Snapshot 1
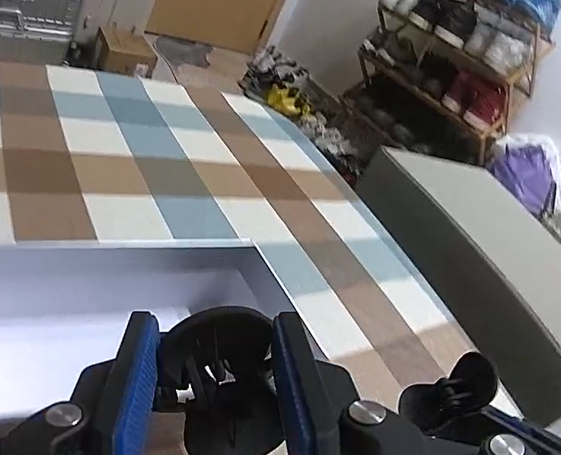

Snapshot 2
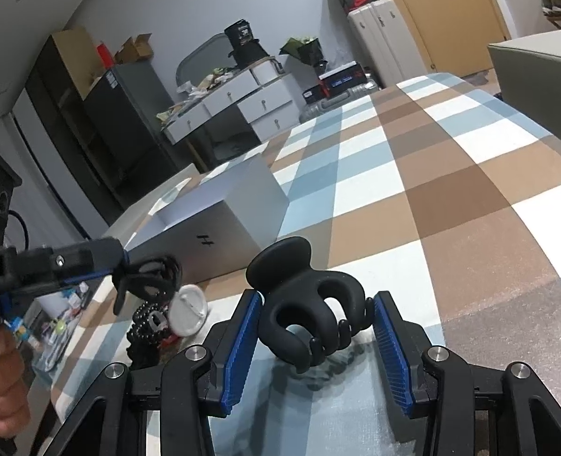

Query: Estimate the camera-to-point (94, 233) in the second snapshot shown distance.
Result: 2785 millimetres
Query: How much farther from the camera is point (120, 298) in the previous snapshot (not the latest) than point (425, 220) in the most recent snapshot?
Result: 100 millimetres
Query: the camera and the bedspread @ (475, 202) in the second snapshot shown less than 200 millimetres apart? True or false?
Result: true
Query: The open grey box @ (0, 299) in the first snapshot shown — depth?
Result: 221 millimetres
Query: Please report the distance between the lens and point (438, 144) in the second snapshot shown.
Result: 238 millimetres
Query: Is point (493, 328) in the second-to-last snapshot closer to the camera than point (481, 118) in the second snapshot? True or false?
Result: false
